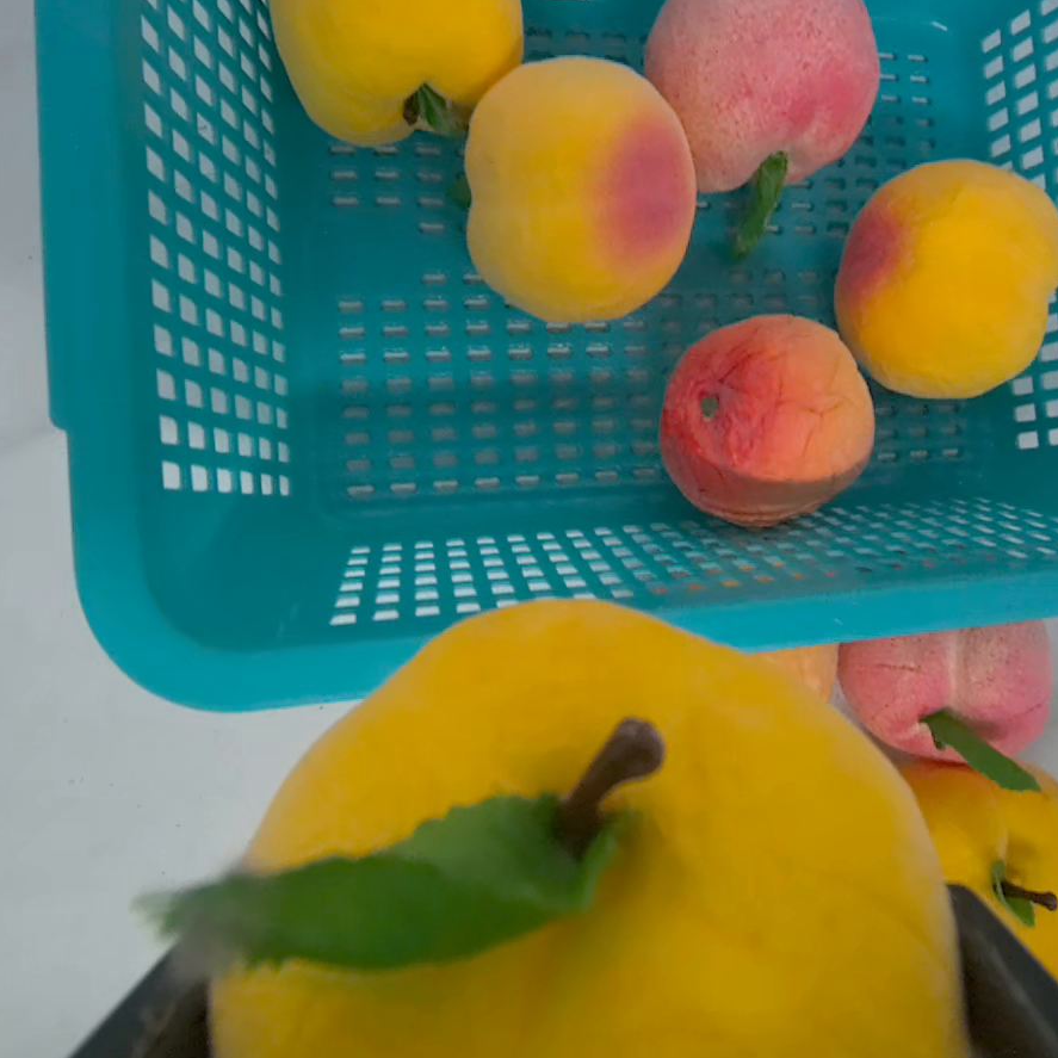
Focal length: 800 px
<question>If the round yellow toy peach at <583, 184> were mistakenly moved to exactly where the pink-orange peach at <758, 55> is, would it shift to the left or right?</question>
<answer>Right</answer>
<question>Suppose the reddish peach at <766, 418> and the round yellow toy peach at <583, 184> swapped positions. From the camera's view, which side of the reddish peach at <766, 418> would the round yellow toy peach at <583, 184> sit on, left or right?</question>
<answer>Right</answer>
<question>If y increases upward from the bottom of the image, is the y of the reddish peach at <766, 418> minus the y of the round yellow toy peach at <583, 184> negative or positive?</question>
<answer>Negative</answer>
